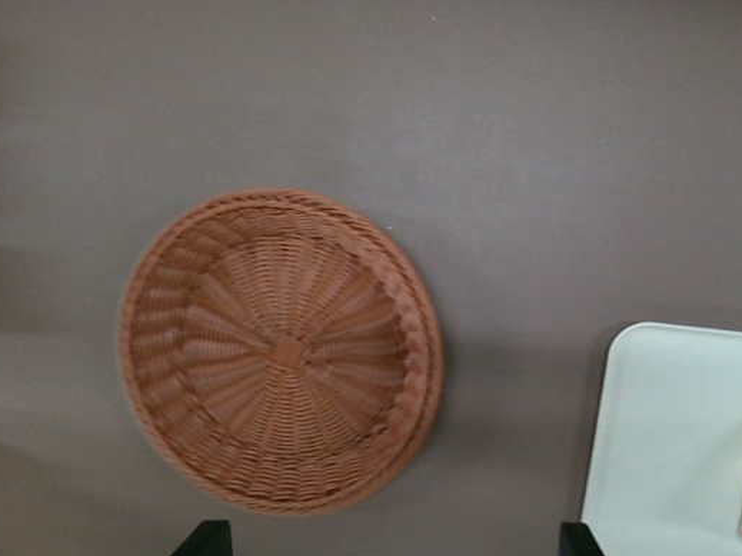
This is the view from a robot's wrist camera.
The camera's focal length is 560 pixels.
Can you tell me the distance from the gripper's fingers to the round reddish-brown wicker basket located at 283,363?
a: 0.23 m
b: 0.13 m
c: 0.39 m
d: 0.08 m
Answer: c
With 0.2 m more along my pointing direction, would I still be short of the tray located at 689,392?
a: No
b: Yes
Answer: b
The tray located at 689,392 right of the gripper?
a: Yes
b: No
Answer: a
